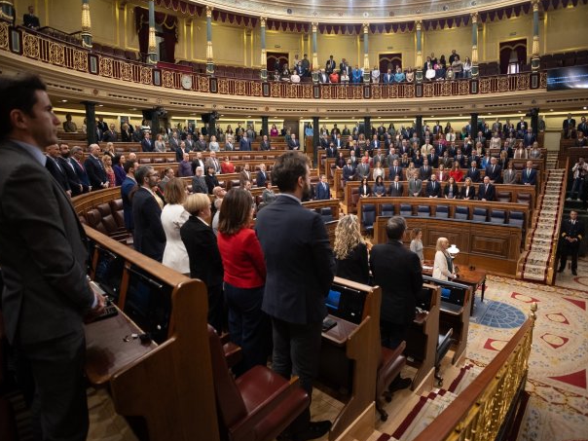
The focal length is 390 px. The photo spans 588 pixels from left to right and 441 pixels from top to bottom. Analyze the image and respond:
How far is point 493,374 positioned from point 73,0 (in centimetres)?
1472

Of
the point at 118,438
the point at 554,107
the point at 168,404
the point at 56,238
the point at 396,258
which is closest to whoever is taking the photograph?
the point at 56,238

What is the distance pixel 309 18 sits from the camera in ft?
50.3

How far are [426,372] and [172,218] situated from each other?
240 centimetres

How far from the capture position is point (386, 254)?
2.92 m

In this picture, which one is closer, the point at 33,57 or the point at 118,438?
the point at 118,438

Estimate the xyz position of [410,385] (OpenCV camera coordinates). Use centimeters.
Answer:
(93, 132, 306)

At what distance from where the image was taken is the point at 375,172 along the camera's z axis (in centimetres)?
1003

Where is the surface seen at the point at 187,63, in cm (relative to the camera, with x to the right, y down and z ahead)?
(-415, -609, 1505)

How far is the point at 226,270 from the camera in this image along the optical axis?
2213 millimetres

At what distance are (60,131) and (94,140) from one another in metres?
1.49

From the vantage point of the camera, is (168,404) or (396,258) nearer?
(168,404)

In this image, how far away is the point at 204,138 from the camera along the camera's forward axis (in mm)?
12356

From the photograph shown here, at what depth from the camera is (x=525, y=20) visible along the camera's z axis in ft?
50.7

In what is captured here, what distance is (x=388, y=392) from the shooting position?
9.70 feet

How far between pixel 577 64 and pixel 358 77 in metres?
7.88

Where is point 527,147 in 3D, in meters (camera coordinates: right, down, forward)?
(6.64, -2.08, 10.96)

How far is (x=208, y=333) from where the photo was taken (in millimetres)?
1411

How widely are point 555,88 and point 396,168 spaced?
7.01m

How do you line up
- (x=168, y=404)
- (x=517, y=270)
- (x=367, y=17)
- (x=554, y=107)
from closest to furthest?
1. (x=168, y=404)
2. (x=517, y=270)
3. (x=554, y=107)
4. (x=367, y=17)

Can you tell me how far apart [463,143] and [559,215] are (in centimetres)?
466

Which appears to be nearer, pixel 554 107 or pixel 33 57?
pixel 33 57

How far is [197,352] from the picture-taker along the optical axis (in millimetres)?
1375
